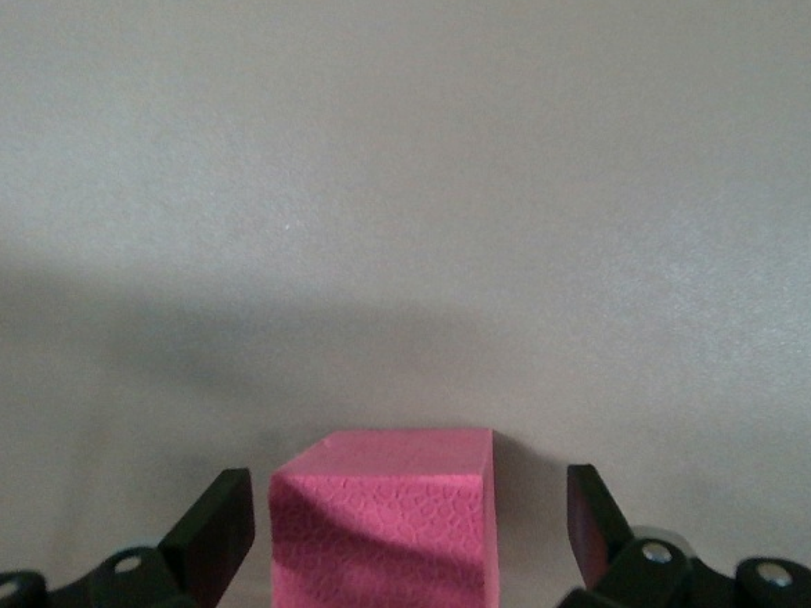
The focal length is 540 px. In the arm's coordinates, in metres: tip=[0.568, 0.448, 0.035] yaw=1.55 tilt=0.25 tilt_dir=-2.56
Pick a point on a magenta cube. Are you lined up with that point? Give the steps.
Magenta cube: pixel (385, 520)
Where the gripper would land: (410, 472)
Gap right in the picture: about -0.002 m
Gap up in the picture: about -0.005 m
Picture right, in the arm's axes = (cos(yaw), sin(yaw)) = (cos(1.55), sin(1.55)) = (0.021, 1.000)
Picture up, in the arm's axes = (-sin(yaw), cos(yaw)) = (-1.000, 0.021)
Move = gap right * picture right + gap up * picture up = -0.002 * (0.021, 1.000) + (-0.005) * (-1.000, 0.021) = (0.005, -0.002) m
Target = tip + move = (0.568, 0.448) + (0.005, -0.002) = (0.573, 0.446) m
Length of the move = sqrt(0.005^2 + (-0.002)^2) = 0.005 m
Lined up (within 0.02 m)? 0.005 < 0.02, so yes
